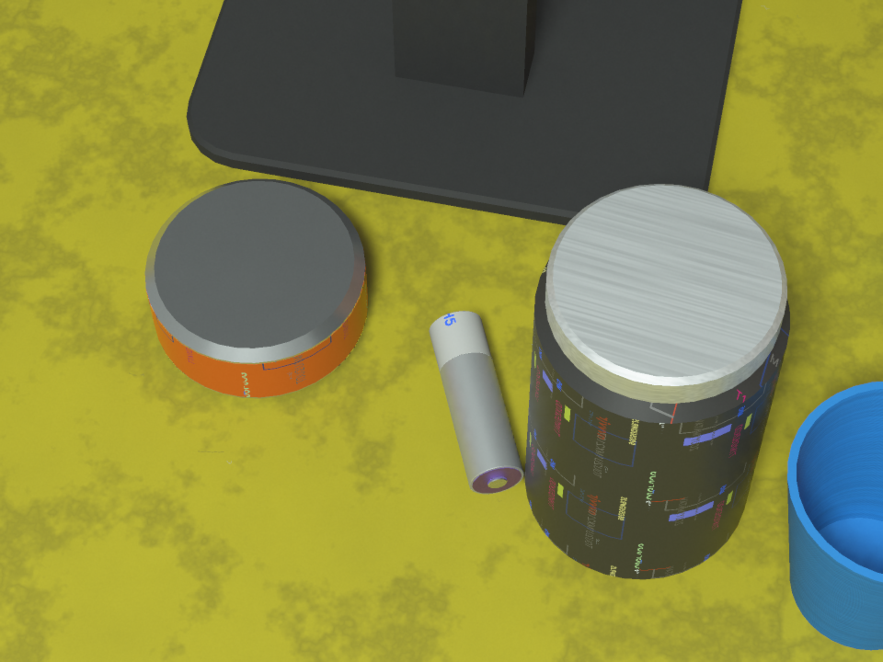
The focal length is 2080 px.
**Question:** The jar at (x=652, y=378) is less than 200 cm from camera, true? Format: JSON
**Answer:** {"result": true}

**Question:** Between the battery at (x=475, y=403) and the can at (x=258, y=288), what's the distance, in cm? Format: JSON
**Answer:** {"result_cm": 9.4}

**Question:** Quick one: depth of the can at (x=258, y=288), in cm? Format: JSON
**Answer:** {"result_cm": 79.4}

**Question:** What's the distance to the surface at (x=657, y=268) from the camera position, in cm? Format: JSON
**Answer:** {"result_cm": 66.8}

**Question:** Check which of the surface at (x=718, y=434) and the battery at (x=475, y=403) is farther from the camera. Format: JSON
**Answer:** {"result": "battery at (x=475, y=403)"}

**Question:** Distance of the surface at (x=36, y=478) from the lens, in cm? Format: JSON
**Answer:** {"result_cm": 79.2}

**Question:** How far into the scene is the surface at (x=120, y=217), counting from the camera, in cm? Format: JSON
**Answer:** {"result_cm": 85.5}

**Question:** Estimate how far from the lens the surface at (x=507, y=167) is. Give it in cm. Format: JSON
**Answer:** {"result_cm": 85.4}

